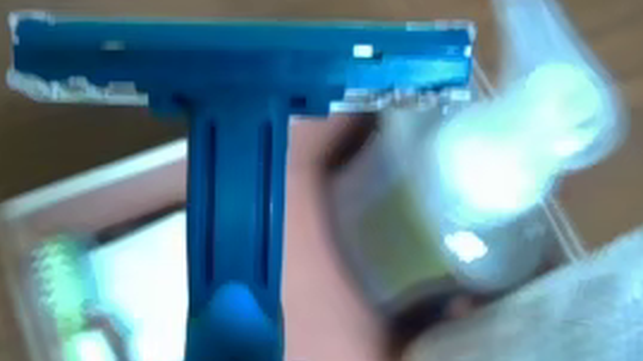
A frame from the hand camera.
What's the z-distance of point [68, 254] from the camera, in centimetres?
29.4 centimetres.
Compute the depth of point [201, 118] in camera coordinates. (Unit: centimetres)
8.2 centimetres.
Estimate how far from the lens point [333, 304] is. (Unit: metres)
0.365 metres.
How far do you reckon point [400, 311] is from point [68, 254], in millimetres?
142 millimetres.
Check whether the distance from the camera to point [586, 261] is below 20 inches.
Yes.
